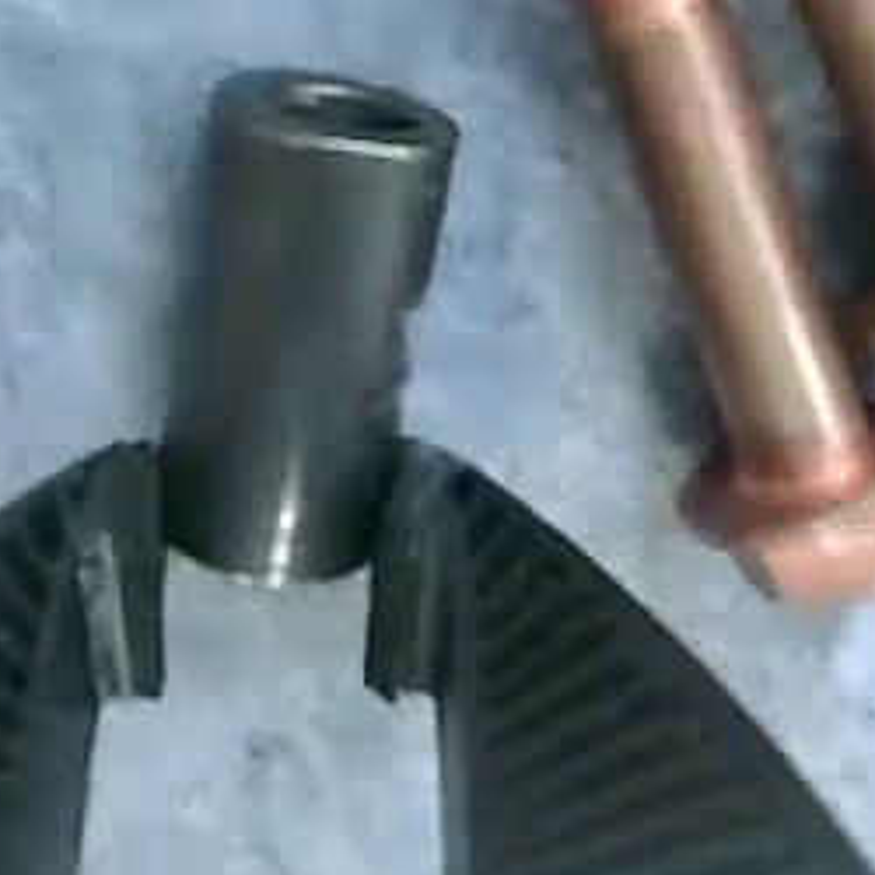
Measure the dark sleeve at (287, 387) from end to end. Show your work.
Physical span ≈ 3.7 cm
Endpoints: (254, 578), (341, 78)
Span in the image = √((341 − 254)² + (578 − 78)²) = 508 px
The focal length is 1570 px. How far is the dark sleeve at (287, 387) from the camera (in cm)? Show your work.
Depth = focal length × physical span ÷ span in the image = 1570 × 3.7 ÷ 508 = 11.4 cm
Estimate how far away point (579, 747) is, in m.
0.094
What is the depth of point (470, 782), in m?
0.091
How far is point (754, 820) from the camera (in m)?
0.089
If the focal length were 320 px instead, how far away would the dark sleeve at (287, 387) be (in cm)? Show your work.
Depth = focal length × physical span ÷ span in the image = 320 × 3.7 ÷ 508 = 2.3 cm
